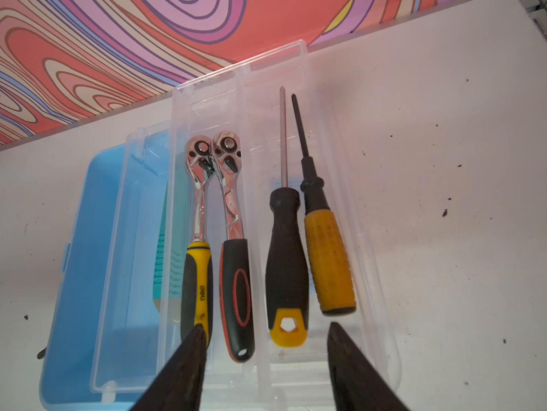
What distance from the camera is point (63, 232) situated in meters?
0.38

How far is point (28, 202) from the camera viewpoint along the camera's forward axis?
1.428 ft

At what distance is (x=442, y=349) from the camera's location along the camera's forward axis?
20.4cm

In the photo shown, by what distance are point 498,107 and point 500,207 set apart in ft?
0.36

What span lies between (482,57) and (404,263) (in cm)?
25.2

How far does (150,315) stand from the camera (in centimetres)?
28.4

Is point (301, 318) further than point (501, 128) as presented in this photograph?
No

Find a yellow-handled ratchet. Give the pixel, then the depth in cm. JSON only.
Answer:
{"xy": [195, 278], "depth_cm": 14.8}

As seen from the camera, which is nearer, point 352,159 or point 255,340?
point 255,340

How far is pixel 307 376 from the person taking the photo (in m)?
0.22

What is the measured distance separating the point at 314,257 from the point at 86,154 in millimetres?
507

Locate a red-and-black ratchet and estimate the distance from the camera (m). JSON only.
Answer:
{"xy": [236, 295], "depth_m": 0.139}

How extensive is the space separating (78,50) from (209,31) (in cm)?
23.4

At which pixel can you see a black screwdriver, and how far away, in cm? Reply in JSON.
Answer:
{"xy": [286, 266], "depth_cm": 13.1}

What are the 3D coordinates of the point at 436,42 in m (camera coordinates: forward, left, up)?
(0.308, -0.209, 0.197)

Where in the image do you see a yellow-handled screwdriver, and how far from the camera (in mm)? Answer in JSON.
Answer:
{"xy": [328, 260], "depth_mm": 129}

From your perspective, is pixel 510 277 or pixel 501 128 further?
pixel 501 128

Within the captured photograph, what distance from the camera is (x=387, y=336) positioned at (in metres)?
0.22

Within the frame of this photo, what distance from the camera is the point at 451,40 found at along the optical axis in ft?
0.99

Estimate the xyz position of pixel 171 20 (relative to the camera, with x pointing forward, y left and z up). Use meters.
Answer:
(0.347, 0.158, 0.267)

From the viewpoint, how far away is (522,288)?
20.5cm
